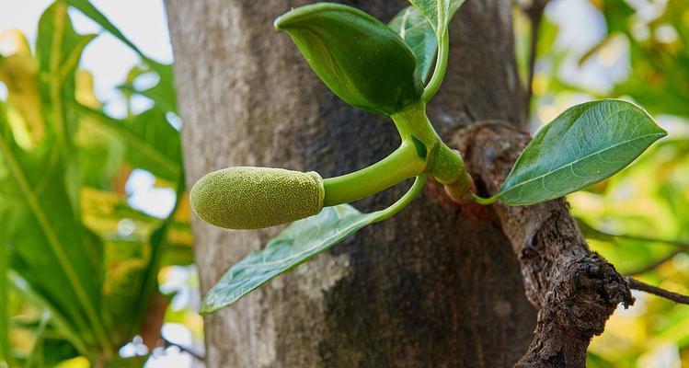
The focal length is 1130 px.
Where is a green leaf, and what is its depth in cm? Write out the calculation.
Pixel: (298, 248)
Opposite edges: (202, 302), (425, 178)
Apparent size = sqrt((425 - 202)^2 + (302 - 178)^2) = 255 px
True size: about 11.7 cm
Depth = focal length * true size / apparent size = 1130 * 11.7 / 255 = 51.8 cm
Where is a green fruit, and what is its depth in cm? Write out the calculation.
Pixel: (257, 197)
Opposite edges: (190, 200), (324, 193)
Apparent size = sqrt((324 - 190)^2 + (200 - 193)^2) = 134 px
True size: about 4.9 cm
Depth = focal length * true size / apparent size = 1130 * 4.9 / 134 = 41.3 cm
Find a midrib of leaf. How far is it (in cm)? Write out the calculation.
Pixel: (575, 162)
Opposite edges: (496, 195), (661, 132)
Apparent size = sqrt((661 - 496)^2 + (195 - 132)^2) = 177 px
True size: about 7.3 cm
Depth = focal length * true size / apparent size = 1130 * 7.3 / 177 = 46.6 cm
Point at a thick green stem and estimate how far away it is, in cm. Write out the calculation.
Pixel: (404, 163)
Opposite edges: (325, 190), (450, 148)
Apparent size = sqrt((450 - 325)^2 + (190 - 148)^2) = 132 px
True size: about 5.4 cm
Depth = focal length * true size / apparent size = 1130 * 5.4 / 132 = 46.2 cm
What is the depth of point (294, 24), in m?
0.412
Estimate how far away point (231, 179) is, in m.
0.415
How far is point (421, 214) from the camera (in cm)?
58.8
